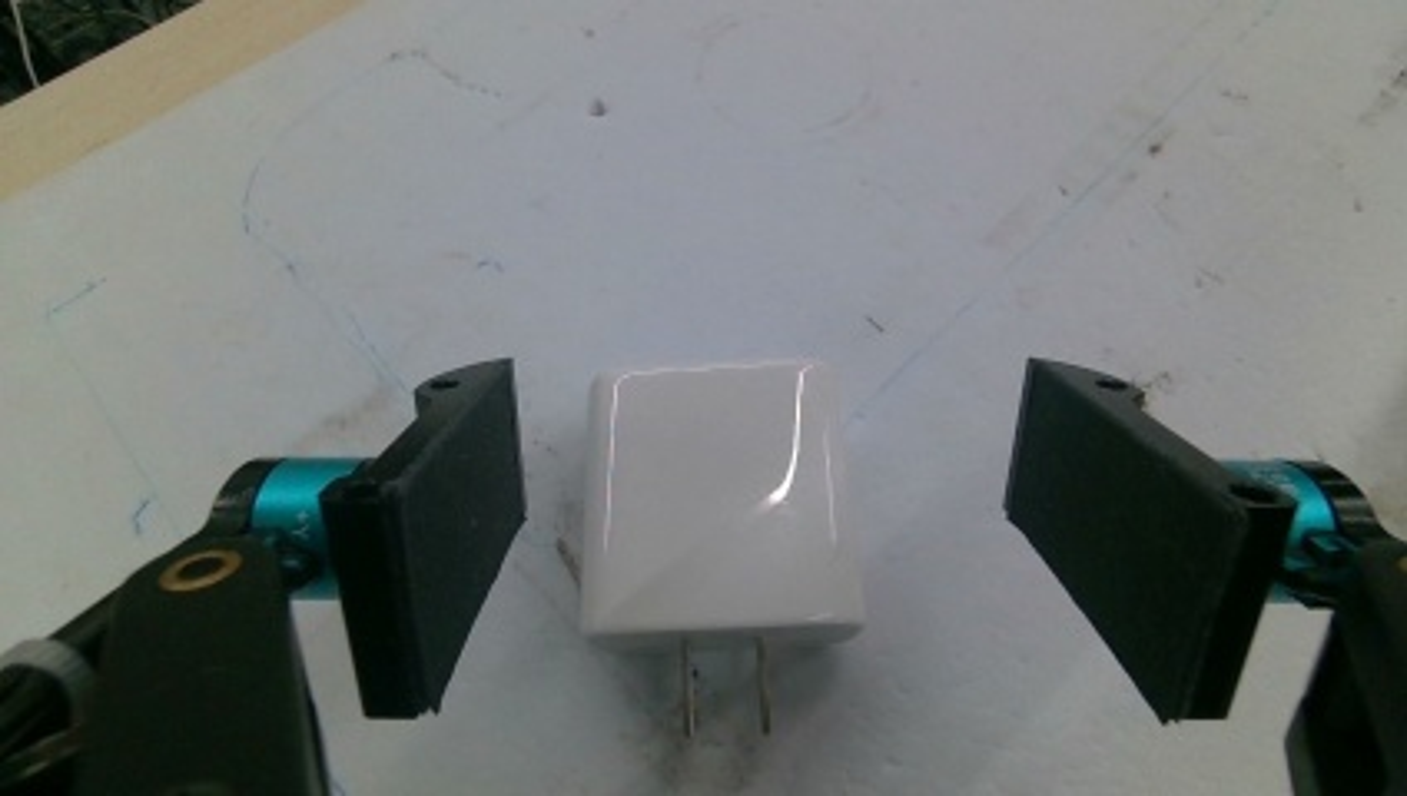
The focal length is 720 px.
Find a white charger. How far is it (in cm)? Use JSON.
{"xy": [721, 565], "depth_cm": 11.9}
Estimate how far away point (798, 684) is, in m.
0.14
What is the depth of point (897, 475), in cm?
15.3
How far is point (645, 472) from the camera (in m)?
0.13
